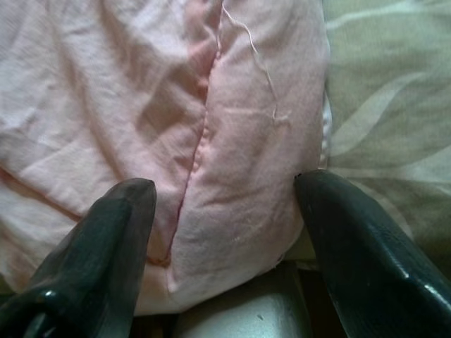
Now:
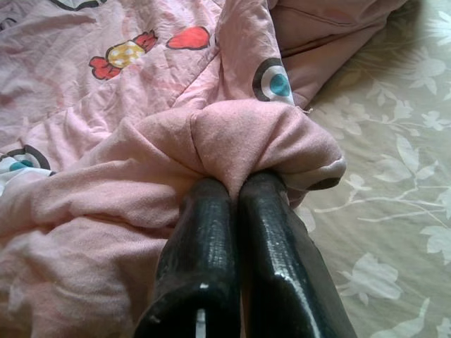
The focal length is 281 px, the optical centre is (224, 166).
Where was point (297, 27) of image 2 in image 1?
out of view
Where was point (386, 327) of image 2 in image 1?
out of view
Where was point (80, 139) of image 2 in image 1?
out of view
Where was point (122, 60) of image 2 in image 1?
out of view
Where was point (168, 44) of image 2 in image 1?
out of view
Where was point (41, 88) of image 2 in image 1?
out of view
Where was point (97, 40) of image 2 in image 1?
out of view
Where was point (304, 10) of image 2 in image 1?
out of view
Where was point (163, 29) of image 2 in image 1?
out of view
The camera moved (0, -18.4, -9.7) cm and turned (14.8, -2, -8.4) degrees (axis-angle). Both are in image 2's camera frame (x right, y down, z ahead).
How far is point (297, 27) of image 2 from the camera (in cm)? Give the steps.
Match in image 1: out of view, so can't triangulate
Depth ≈ 35.4 cm
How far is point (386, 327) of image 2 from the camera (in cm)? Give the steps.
Match in image 1: out of view, so can't triangulate
Depth ≈ 23.8 cm
